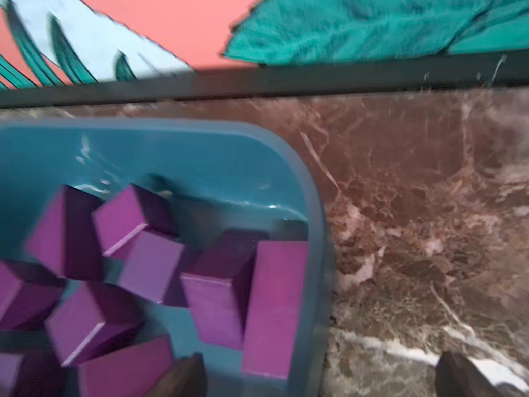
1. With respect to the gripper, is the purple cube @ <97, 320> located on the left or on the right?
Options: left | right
left
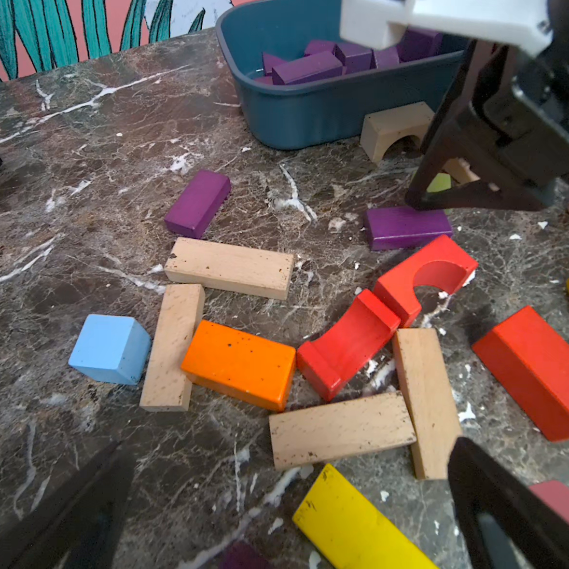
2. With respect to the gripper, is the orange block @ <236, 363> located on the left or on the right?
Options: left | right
left
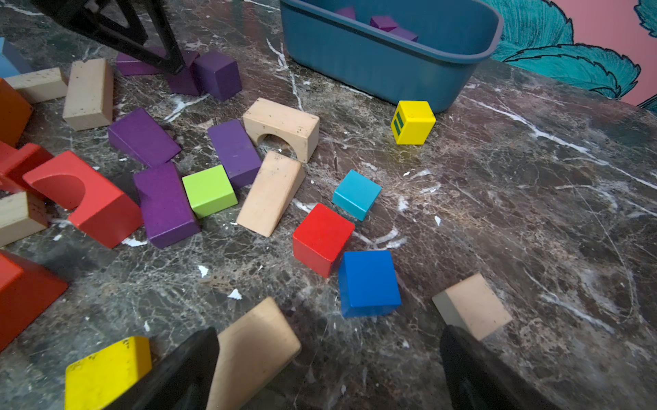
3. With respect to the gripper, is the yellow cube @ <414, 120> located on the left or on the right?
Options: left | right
right
